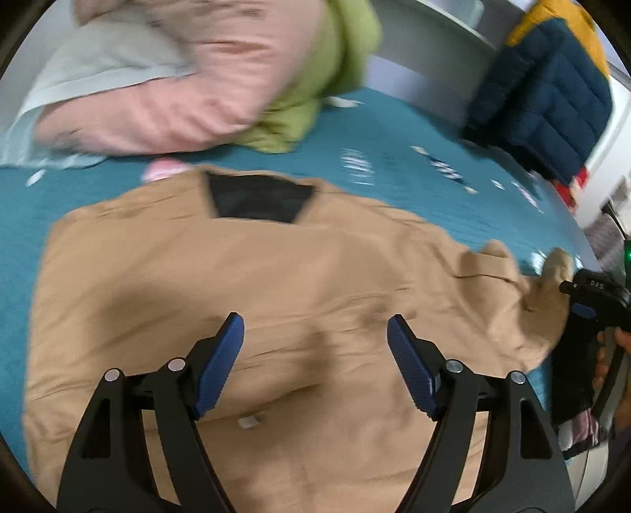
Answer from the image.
From where the picture was taken, the surface at (x=204, y=439) is about 0.094m away.
The depth of the surface at (x=412, y=65) is 0.598m.
Seen from the camera, the surface at (x=395, y=244) lies at a depth of 0.216m.
The surface at (x=115, y=238) is at a depth of 0.144m.
The straight-line distance between the surface at (x=412, y=65) and the surface at (x=115, y=238) is 0.926m.
The range from the camera to the surface at (x=325, y=373) is 0.138m.
The surface at (x=415, y=325) appears at a camera distance of 0.172m.
The range from the camera to the surface at (x=122, y=322) is 0.115m.
